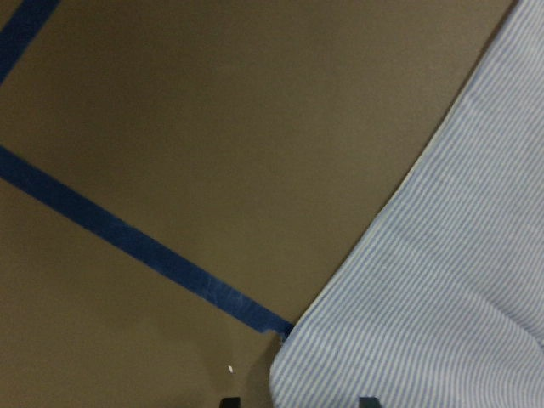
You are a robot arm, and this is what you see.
### How far from the camera would you say the point at (329, 265) is in cm? Digits only.
16.5

### Please report the distance between the lens and the point at (393, 119). [cm] Digits only.
16.4

### The point at (322, 148) — depth in cm? Digits only.
16.0

